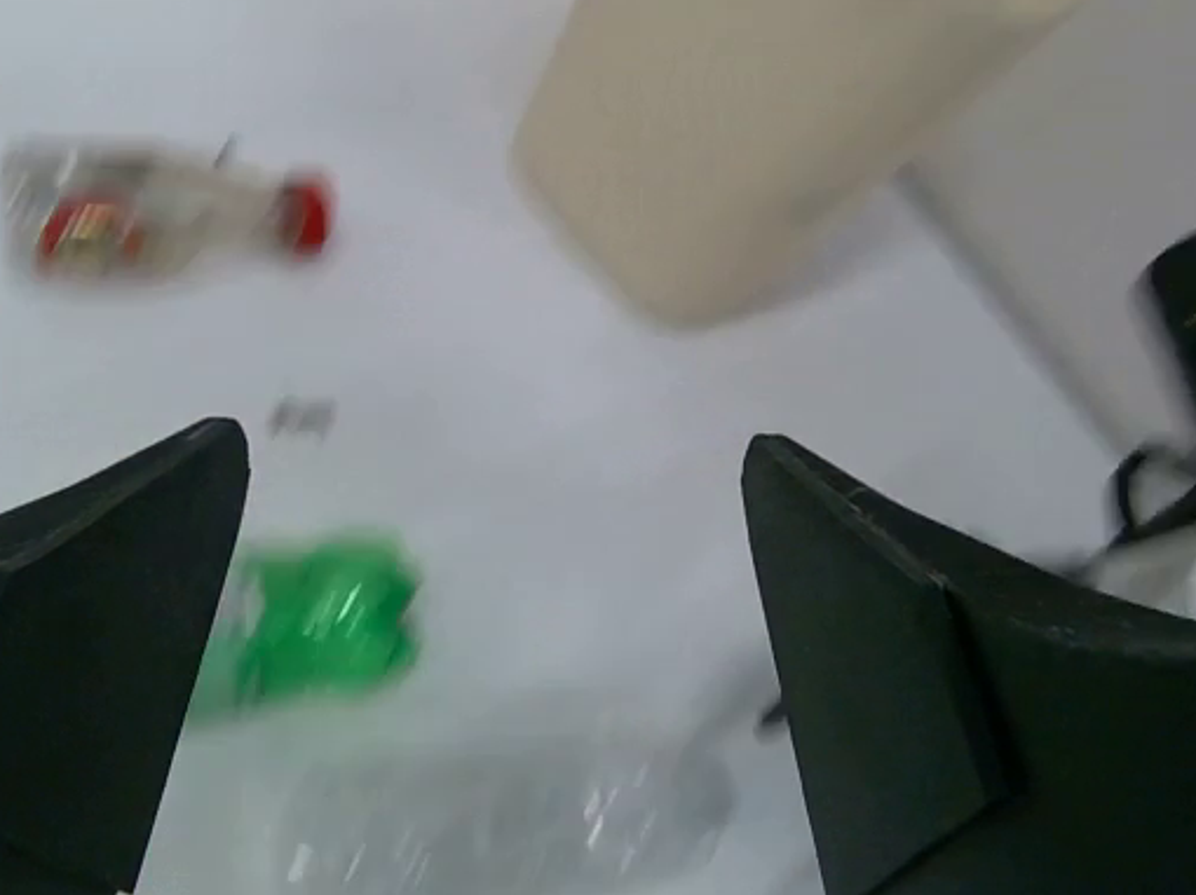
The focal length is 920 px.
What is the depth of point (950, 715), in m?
0.076
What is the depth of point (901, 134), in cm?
44.1
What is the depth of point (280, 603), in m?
0.336
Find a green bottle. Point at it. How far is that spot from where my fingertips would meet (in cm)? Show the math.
Where the fingertips would meet: pixel (490, 449), depth ≈ 14.9 cm
Green bottle: pixel (320, 617), depth ≈ 34.4 cm
Forward = object depth − fingertip depth = 34.4 − 14.9 = 19.5 cm
Right of the fingertips ≈ -7.2 cm
Down from the fingertips ≈ 8.5 cm
Total distance = √(forward² + right² + down²) = √(19.5² + (-7.2)² + 8.5²) = 22.5 cm
